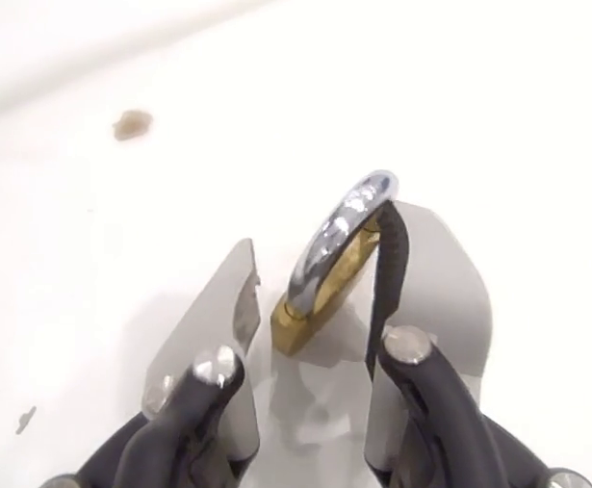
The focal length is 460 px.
### At what distance from the camera does the lock at (297, 331) appear?
0.133 m.

### Next: depth of the spot at pixel (215, 58) minus depth of the spot at pixel (48, 405).
0.049 m.

### Looking at this photo, would you say the spot at pixel (410, 220) is nearer to the camera than the spot at pixel (530, 87)? Reply YES or NO.
YES.

